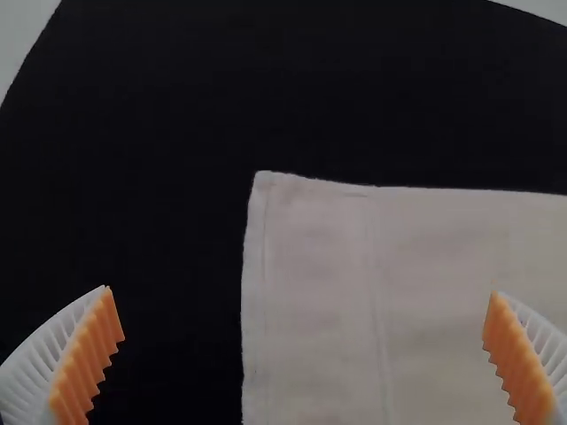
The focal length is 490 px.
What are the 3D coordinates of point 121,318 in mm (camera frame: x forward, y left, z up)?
(280, 114, -60)

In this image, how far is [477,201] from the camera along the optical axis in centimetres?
39.1

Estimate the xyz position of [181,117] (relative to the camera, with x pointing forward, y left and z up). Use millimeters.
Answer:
(390, 104, 87)

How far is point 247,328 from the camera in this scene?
29.1 centimetres

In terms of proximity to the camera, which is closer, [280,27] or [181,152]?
[181,152]

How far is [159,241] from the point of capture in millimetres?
317

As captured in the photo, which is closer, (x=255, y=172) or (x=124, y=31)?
(x=255, y=172)

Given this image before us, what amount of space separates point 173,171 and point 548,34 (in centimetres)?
65.1

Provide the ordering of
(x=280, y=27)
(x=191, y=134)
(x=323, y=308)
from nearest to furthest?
(x=323, y=308) < (x=191, y=134) < (x=280, y=27)

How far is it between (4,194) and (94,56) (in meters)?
0.184

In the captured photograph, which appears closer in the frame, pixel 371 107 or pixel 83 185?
pixel 83 185

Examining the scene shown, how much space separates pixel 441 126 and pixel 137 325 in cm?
32.4

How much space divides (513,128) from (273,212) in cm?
28.7

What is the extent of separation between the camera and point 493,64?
0.541m

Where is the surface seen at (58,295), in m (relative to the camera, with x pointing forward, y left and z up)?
(0.278, 0.161, -0.048)

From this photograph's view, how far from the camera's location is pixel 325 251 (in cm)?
33.5

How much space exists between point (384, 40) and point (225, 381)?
41.4cm

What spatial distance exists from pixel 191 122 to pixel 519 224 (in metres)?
0.291

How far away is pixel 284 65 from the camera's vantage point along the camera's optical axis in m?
0.456

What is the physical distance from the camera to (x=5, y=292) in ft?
0.880

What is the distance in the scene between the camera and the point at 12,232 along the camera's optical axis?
29.5 centimetres

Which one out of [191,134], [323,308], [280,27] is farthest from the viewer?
[280,27]

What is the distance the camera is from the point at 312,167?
0.380 metres
